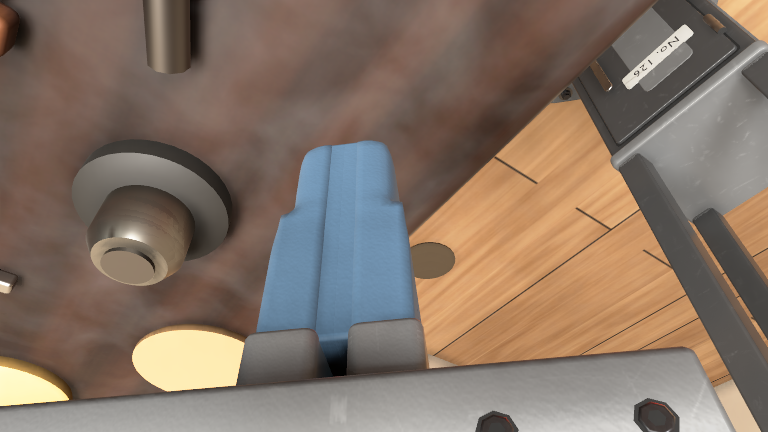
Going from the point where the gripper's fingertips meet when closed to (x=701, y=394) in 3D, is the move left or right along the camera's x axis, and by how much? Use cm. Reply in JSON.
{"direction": "right", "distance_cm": 4.3}

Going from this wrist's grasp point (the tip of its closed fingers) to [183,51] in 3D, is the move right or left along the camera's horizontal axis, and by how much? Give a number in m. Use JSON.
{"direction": "left", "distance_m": 0.068}

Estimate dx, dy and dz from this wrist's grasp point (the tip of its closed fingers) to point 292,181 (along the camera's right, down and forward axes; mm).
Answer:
(-38, -13, 121)

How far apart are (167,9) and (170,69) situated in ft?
0.08

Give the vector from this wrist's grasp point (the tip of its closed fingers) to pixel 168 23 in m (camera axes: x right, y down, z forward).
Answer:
(-0.069, -0.064, 0.051)

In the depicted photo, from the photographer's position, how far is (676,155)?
21.45 inches

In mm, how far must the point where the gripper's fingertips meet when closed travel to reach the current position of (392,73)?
99

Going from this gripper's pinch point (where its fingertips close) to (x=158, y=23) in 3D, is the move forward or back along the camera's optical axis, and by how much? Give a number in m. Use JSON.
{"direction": "forward", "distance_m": 0.050}

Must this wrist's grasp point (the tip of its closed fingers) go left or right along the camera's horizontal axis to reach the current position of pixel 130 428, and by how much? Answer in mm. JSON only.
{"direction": "left", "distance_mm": 26}

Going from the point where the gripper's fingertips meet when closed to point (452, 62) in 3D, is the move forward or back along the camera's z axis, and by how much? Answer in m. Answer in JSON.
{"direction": "forward", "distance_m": 0.079}

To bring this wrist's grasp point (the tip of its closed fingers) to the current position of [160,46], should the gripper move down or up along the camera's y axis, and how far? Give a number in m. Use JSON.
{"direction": "up", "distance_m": 0.058}

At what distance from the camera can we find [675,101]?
20.63 inches

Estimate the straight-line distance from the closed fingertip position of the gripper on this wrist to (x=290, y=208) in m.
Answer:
0.14

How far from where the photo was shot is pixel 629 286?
1431 millimetres

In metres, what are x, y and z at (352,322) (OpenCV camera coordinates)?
(-0.005, 0.017, 0.081)

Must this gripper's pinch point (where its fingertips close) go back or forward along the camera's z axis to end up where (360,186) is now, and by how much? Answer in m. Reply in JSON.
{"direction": "back", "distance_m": 0.026}

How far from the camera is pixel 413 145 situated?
0.781 feet

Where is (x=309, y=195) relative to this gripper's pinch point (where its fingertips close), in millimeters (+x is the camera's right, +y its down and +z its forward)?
(-9, -1, -26)
